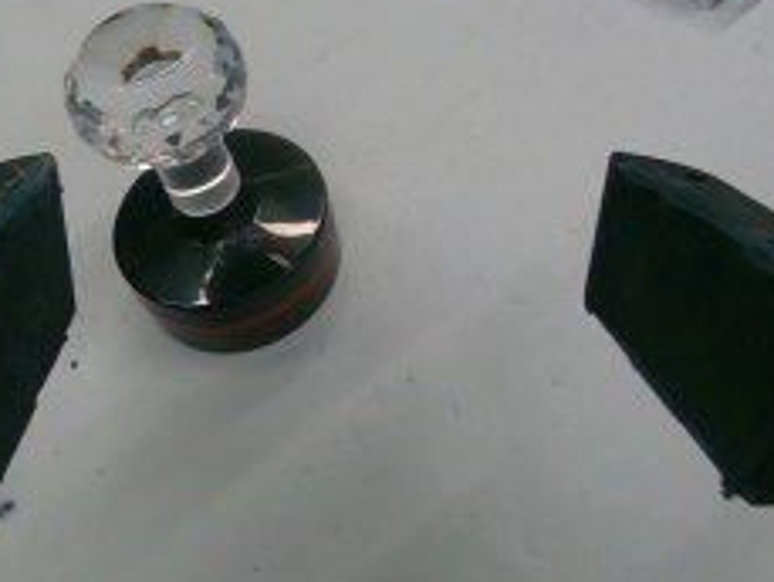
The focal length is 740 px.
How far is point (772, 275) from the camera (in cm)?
7.5
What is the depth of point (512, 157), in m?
0.193
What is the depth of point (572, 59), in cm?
20.8
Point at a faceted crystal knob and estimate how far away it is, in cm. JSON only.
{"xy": [157, 69], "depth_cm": 13.3}
